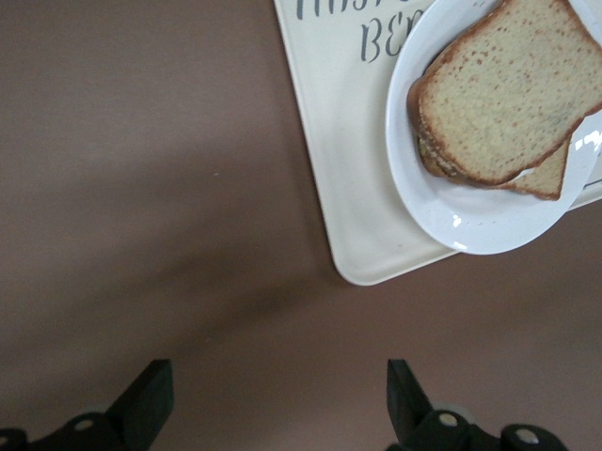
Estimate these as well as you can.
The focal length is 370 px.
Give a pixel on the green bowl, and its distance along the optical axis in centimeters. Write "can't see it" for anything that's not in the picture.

can't see it

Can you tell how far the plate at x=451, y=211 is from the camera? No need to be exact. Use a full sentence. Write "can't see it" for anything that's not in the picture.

The camera sees the plate at x=451, y=211 at a depth of 33 centimetres.

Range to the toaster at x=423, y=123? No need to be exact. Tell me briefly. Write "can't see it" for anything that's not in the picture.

can't see it

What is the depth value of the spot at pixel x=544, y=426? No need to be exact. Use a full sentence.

The camera's distance to the spot at pixel x=544, y=426 comes out to 44 centimetres.

